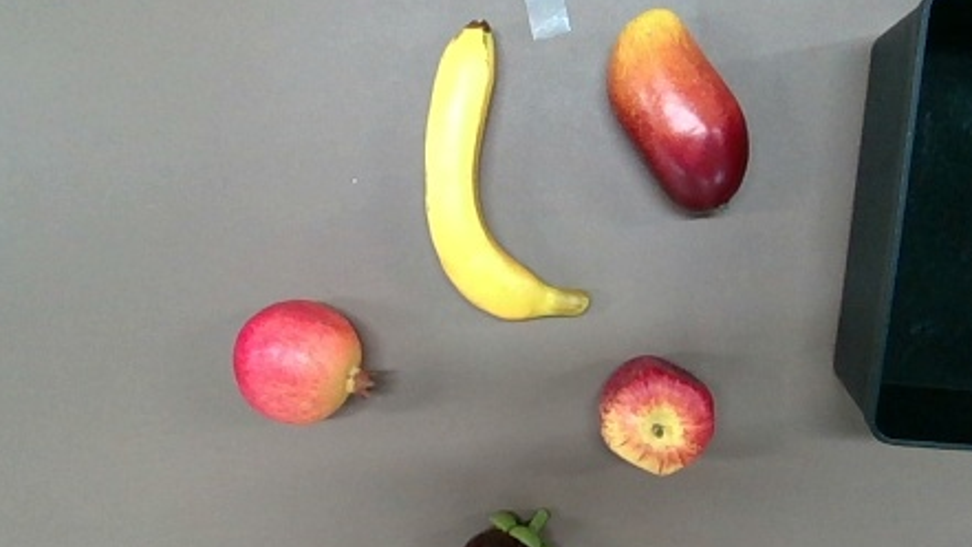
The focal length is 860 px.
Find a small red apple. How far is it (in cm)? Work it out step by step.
Pixel: (655, 415)
Opposite edges: (601, 388), (708, 442)
Apparent size = sqrt((708 - 601)**2 + (442 - 388)**2) = 120 px
Actual size ~ 7.1 cm
Depth = focal length * actual size / apparent size = 860 * 7.1 / 120 = 50.9 cm
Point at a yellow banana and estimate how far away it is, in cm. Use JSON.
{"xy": [463, 181], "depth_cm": 52.8}
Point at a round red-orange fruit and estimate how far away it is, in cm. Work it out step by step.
Pixel: (300, 362)
Opposite edges: (240, 391), (358, 332)
Apparent size = sqrt((358 - 240)**2 + (391 - 332)**2) = 132 px
Actual size ~ 7.9 cm
Depth = focal length * actual size / apparent size = 860 * 7.9 / 132 = 51.5 cm
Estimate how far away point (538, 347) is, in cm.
56.7
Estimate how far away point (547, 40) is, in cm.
53.5
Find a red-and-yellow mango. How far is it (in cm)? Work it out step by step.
Pixel: (679, 111)
Opposite edges: (622, 28), (733, 195)
Apparent size = sqrt((733 - 622)**2 + (195 - 28)**2) = 201 px
Actual size ~ 11.8 cm
Depth = focal length * actual size / apparent size = 860 * 11.8 / 201 = 50.5 cm
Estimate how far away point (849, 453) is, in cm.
56.8
